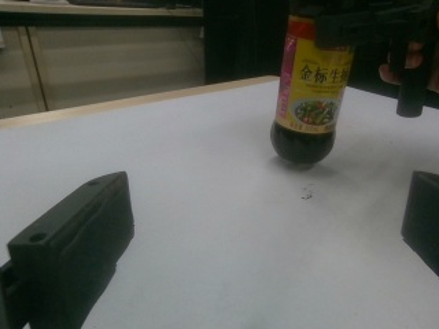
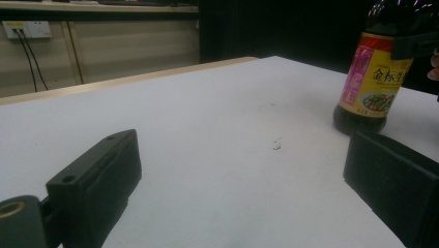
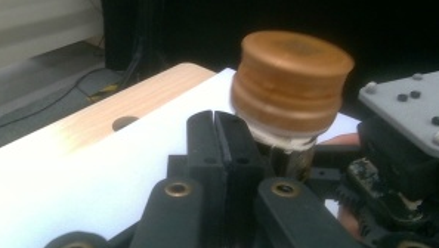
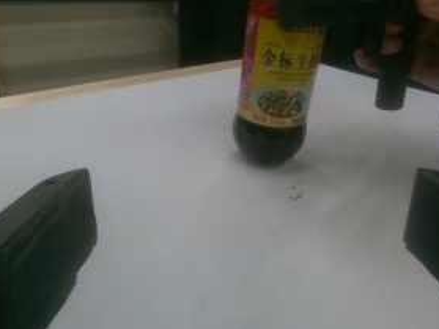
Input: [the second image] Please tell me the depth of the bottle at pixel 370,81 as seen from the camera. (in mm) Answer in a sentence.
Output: The bottle at pixel 370,81 is at a depth of 272 millimeters.
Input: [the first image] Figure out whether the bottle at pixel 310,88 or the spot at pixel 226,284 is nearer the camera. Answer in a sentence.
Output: Checking the spot at pixel 226,284 against the bottle at pixel 310,88, the one with less depth is the spot at pixel 226,284.
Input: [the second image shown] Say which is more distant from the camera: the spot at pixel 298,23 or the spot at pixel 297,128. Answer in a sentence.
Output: Of the spot at pixel 298,23 and the spot at pixel 297,128, the one with the larger depth is the spot at pixel 298,23.
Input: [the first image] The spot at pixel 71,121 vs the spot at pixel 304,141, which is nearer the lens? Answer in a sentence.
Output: Of the two, the spot at pixel 71,121 and the spot at pixel 304,141, the one nearest the camera is the spot at pixel 304,141.
